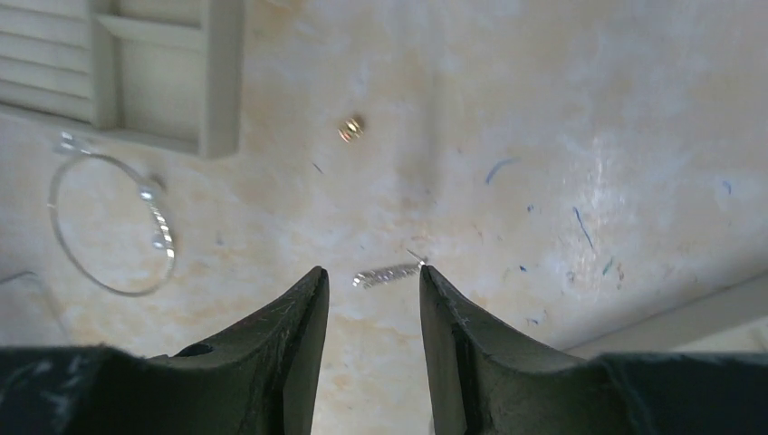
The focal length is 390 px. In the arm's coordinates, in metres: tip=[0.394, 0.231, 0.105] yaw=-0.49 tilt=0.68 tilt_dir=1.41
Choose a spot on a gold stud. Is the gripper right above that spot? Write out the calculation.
Gold stud: pixel (350, 130)
Spot straight below the gripper: (413, 222)
Error right in the image ≈ -0.036 m
Error up in the image ≈ 0.052 m
Image right, in the arm's axes = (cos(yaw), sin(yaw)) = (cos(-0.49), sin(-0.49)) = (0.882, -0.471)
Image up, in the arm's axes = (-sin(yaw), cos(yaw)) = (0.471, 0.882)
Move = error right × image right + error up × image up = -0.036 × (0.882, -0.471) + 0.052 × (0.471, 0.882) = (-0.007, 0.063) m
New position = tip + move = (0.394, 0.231) + (-0.007, 0.063) = (0.387, 0.294) m
Length of the move = √((-0.007)² + 0.063²) = 0.063 m
Lined up (within 0.02 m)? 0.063 ≥ 0.02, so no
